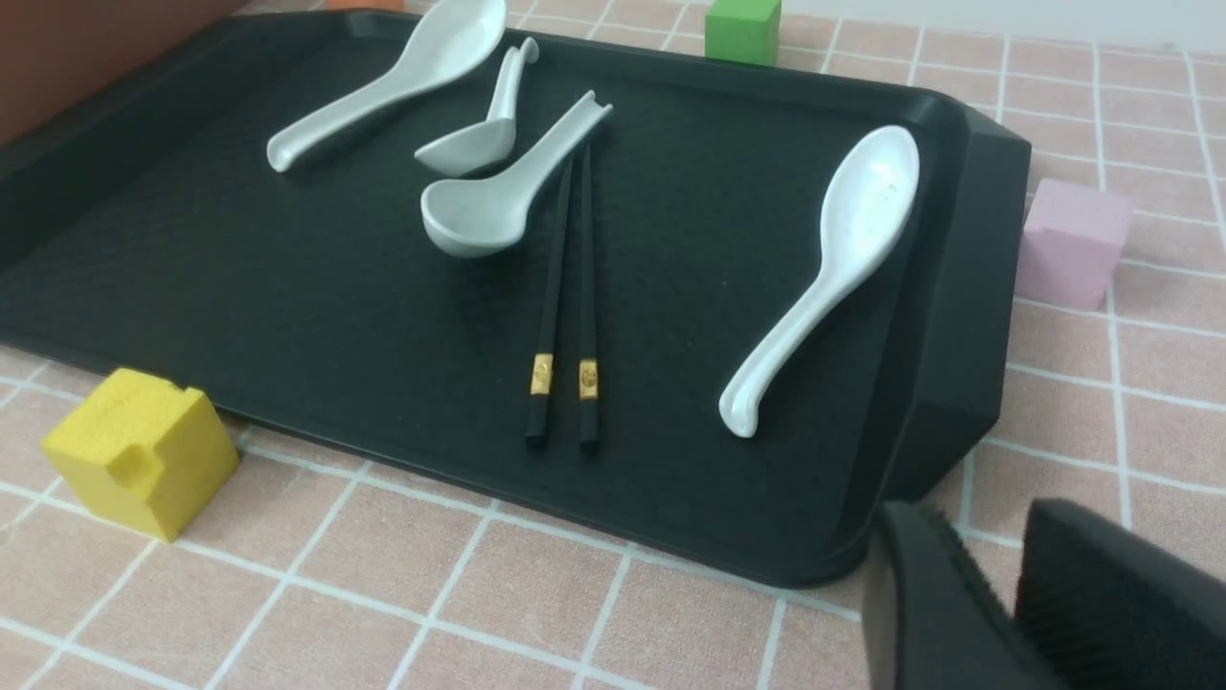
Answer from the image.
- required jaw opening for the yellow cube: 54 mm
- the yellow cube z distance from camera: 266 mm
